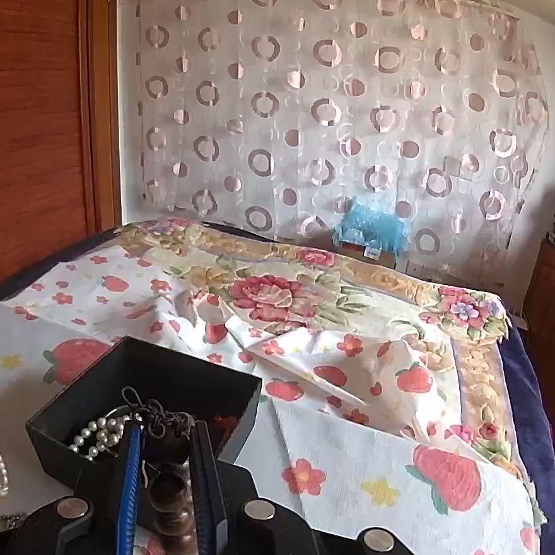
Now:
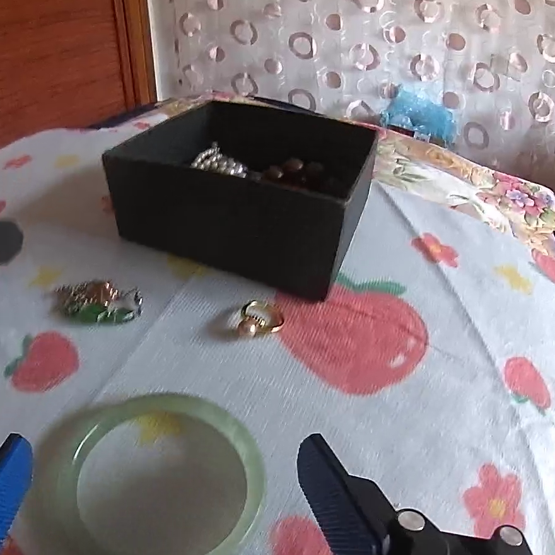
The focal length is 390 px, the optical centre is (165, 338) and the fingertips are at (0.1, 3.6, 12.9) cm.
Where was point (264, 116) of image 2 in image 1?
[168, 363]
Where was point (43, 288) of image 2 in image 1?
out of view
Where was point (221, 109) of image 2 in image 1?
[133, 349]
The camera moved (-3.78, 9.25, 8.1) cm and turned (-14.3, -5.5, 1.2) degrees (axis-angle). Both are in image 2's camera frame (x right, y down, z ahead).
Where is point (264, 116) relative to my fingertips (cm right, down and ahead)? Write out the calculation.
Same point in image 1: (168, 363)
Lens distortion: too large to triangulate
Depth by eye: about 23.7 cm
Right of the camera: about 7.0 cm
Down from the camera: about -15.7 cm
From the fingertips = (right, down, depth) - fingertips = (7.0, -15.7, 23.7) - (0.1, 3.6, 12.9) = (6.9, -19.3, 10.8) cm
Is that point where the fingertips would close? no
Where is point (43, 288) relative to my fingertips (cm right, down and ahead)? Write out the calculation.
Same point in image 1: out of view, so can't triangulate
Depth by eye: about 20.8 cm
Right of the camera: about -6.8 cm
Down from the camera: about -2.8 cm
From the fingertips = (right, down, depth) - fingertips = (-6.8, -2.8, 20.8) - (0.1, 3.6, 12.9) = (-6.9, -6.4, 7.9) cm
Is that point where the fingertips would close? no
